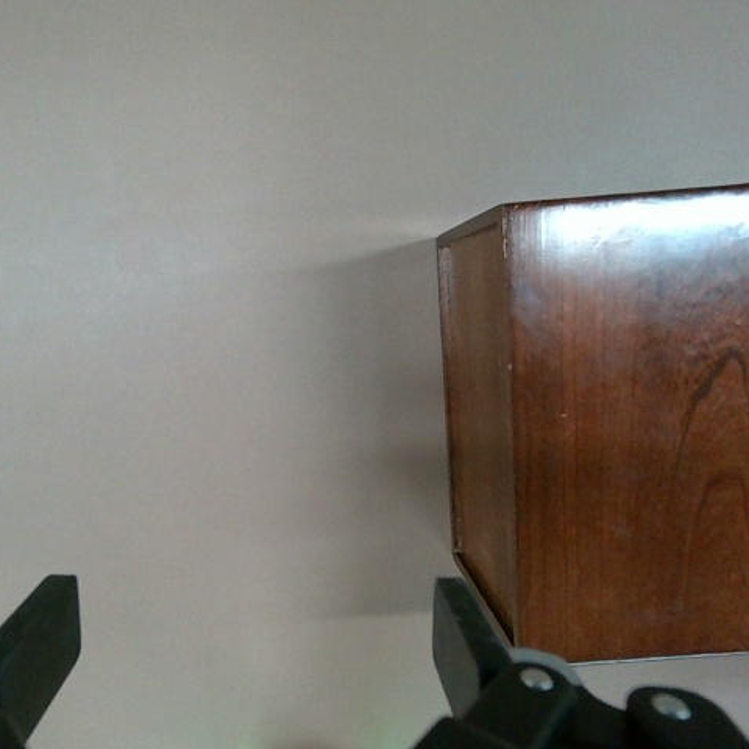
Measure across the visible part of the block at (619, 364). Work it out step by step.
Actual size ≈ 33.6 cm
Endpoints: (611, 197), (635, 655)
Apparent size = √((635 − 611)² + (655 − 197)²) = 459 px
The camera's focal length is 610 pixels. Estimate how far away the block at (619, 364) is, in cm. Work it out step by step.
Depth = focal length × actual size ÷ apparent size = 610 × 33.6 ÷ 459 = 44.7 cm
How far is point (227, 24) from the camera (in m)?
0.599
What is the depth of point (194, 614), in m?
0.673
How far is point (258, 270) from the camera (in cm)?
62.8
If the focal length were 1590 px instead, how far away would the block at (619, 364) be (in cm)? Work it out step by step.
Depth = focal length × actual size ÷ apparent size = 1590 × 33.6 ÷ 459 = 116.4 cm
